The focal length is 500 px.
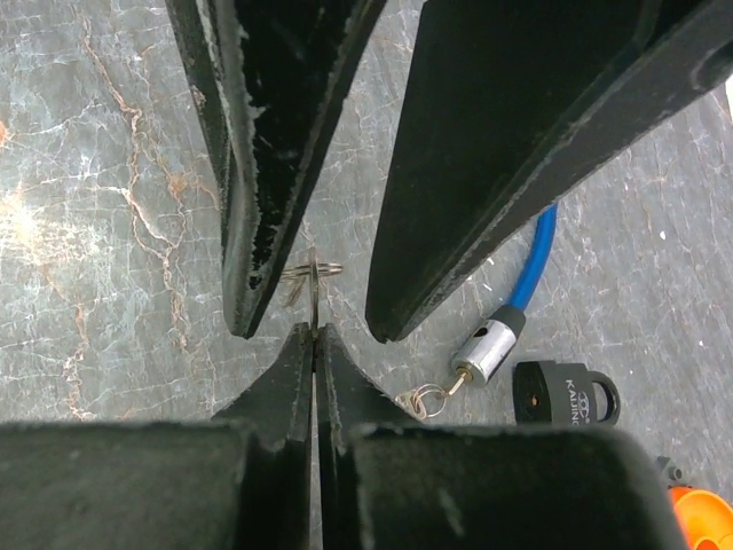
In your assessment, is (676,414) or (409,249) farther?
(676,414)

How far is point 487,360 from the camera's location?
308 mm

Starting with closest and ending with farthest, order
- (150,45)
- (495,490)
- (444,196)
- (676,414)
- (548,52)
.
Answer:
(495,490), (548,52), (444,196), (150,45), (676,414)

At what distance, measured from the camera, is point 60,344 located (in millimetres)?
223

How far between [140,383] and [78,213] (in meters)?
0.09

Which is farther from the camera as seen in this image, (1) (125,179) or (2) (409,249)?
(1) (125,179)

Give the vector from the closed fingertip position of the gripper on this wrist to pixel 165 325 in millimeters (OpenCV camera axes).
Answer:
(-89, 9, 99)

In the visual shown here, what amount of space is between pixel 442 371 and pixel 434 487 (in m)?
0.30

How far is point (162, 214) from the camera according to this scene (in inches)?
10.20

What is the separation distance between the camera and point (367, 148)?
1.089ft

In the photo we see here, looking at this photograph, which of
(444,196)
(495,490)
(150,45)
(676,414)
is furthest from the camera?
(676,414)

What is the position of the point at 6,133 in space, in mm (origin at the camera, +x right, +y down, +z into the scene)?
(-180, -71, 231)

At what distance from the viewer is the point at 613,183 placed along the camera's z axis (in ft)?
1.46

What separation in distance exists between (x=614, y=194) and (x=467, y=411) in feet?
0.80

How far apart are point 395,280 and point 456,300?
9.32 inches

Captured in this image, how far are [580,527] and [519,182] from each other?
0.183 ft

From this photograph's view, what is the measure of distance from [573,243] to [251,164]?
38.3cm

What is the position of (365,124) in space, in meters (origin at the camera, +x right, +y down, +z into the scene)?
(-0.001, -0.102, 0.335)

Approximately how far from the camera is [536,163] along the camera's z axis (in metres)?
0.07

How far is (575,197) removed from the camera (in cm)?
41.8

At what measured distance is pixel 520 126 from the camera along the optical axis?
0.248 feet

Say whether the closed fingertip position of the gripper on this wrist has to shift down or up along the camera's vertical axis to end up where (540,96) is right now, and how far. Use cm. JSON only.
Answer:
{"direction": "up", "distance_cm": 4.2}

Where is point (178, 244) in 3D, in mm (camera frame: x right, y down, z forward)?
(-102, -16, 260)

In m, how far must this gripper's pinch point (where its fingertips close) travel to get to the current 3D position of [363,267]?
0.17

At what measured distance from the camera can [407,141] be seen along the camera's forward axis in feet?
0.35

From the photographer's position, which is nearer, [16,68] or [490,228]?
[490,228]

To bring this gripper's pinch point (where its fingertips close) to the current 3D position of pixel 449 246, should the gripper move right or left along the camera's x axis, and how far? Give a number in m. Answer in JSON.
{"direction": "right", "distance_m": 0.030}
